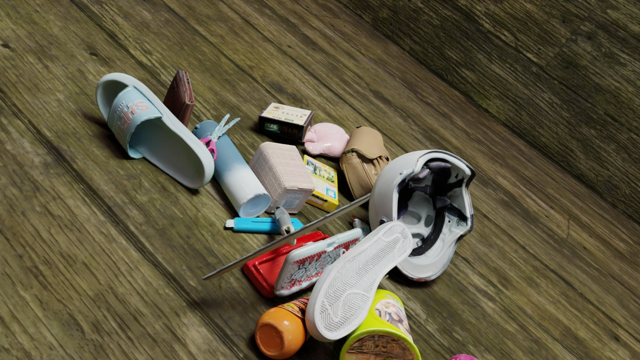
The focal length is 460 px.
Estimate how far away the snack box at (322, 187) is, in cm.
99.8
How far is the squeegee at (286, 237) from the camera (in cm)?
72.0
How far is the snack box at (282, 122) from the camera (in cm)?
108.8
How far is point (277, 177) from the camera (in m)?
0.83
